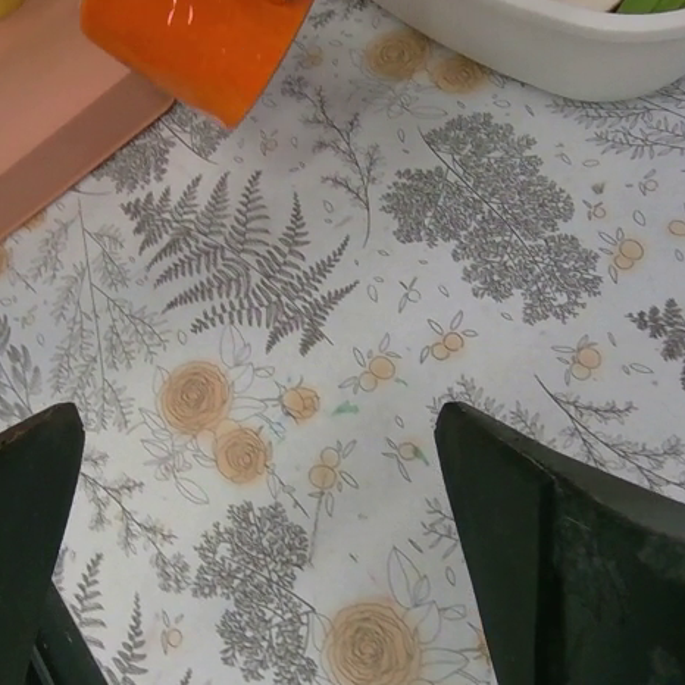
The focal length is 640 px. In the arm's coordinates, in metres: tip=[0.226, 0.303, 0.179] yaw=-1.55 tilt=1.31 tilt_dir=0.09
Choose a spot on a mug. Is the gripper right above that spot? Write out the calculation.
Mug: at (197, 31)
Going straight down, the gripper lands at: (355, 521)
Error right in the image ≈ -0.034 m
Error up in the image ≈ 0.178 m
Image right, in the arm's axes = (cos(yaw), sin(yaw)) = (cos(-1.55), sin(-1.55)) = (0.021, -1.000)
Image up, in the arm's axes = (-sin(yaw), cos(yaw)) = (1.000, 0.021)
Move = error right × image right + error up × image up = -0.034 × (0.021, -1.000) + 0.178 × (1.000, 0.021) = (0.177, 0.038) m
New position = tip + move = (0.226, 0.303) + (0.177, 0.038) = (0.403, 0.341) m
Distance to move = √(0.177² + 0.038²) = 0.181 m
Lined up (within 0.02 m)? 0.181 ≥ 0.02, so no
